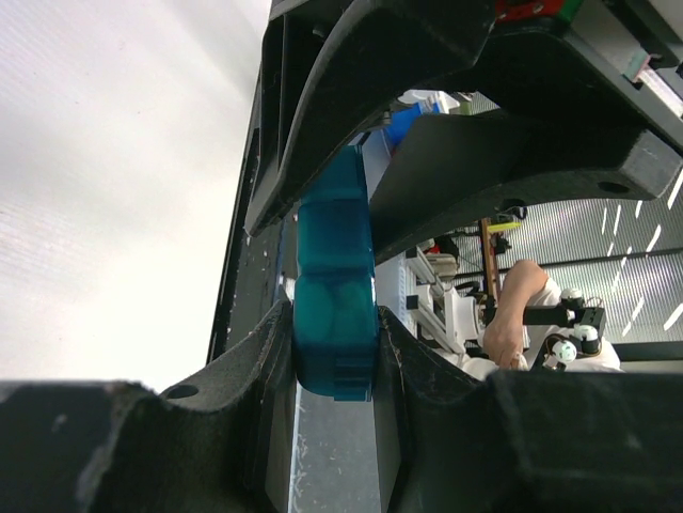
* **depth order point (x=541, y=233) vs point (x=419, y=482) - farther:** point (x=541, y=233)
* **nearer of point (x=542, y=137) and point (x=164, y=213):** point (x=542, y=137)
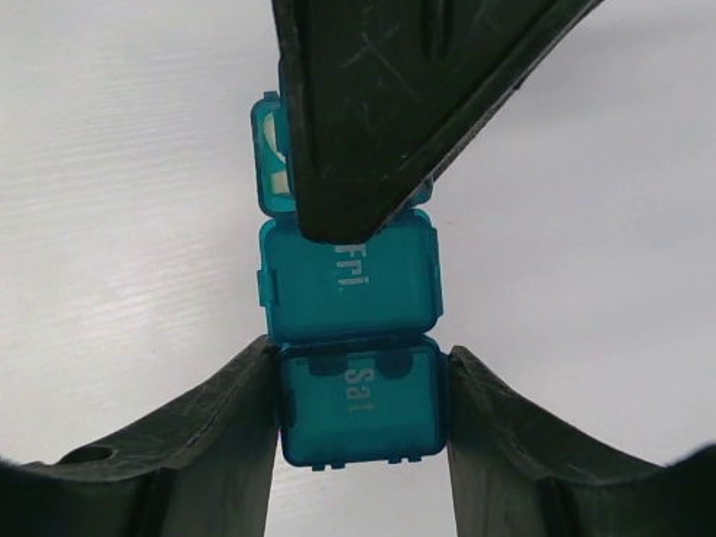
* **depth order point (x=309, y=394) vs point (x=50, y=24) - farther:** point (x=50, y=24)
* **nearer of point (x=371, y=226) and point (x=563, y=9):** point (x=563, y=9)
